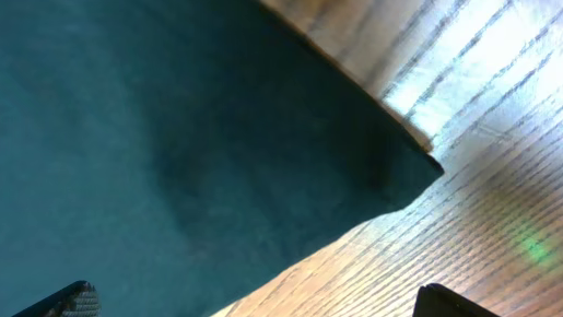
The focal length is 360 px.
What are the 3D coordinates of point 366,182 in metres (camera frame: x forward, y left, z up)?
(0.129, -0.030, -0.009)

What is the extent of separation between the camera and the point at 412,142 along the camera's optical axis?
0.119 meters

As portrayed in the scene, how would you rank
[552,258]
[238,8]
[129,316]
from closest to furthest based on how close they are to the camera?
[238,8], [552,258], [129,316]

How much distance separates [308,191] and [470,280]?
0.280 ft

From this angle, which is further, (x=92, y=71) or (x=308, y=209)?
(x=308, y=209)

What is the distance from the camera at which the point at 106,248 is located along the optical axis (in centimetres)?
15.8

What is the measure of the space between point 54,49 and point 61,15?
0.038 ft

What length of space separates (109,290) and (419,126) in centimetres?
16.6

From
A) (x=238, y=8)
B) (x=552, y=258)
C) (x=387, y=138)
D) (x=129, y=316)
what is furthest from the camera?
(x=129, y=316)

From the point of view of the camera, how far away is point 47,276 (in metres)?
0.173

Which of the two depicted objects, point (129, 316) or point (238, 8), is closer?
point (238, 8)

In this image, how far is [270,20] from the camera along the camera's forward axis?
0.099m

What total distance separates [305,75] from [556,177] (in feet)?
0.302

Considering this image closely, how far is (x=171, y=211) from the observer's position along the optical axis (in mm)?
142

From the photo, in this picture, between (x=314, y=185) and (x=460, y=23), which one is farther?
(x=314, y=185)

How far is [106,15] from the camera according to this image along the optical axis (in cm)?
10.0

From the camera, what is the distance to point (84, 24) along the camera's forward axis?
0.101 metres

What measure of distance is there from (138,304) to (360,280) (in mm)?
117

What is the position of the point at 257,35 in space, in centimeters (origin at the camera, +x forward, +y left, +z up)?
(10.2, 0.7, 3.5)

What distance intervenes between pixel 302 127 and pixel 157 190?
63 mm

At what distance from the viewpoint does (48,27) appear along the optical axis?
0.102m

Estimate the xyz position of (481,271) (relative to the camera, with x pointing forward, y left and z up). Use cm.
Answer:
(15.3, -8.4, -4.8)

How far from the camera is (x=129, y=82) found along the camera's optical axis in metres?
0.111
